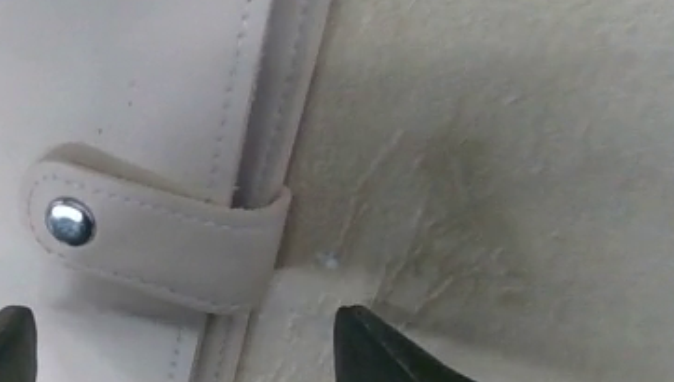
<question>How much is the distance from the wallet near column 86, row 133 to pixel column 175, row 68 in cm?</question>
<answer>2 centimetres.</answer>
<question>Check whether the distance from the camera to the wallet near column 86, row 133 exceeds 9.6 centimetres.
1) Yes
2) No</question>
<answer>1</answer>
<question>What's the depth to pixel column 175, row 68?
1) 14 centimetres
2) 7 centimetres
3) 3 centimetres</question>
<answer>1</answer>
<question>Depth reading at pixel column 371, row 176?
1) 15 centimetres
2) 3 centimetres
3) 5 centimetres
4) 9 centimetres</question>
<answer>1</answer>
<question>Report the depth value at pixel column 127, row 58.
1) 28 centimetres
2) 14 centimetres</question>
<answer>2</answer>
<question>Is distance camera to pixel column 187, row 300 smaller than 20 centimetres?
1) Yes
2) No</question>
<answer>1</answer>
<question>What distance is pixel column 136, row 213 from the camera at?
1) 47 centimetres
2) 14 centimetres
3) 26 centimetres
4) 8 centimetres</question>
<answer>2</answer>
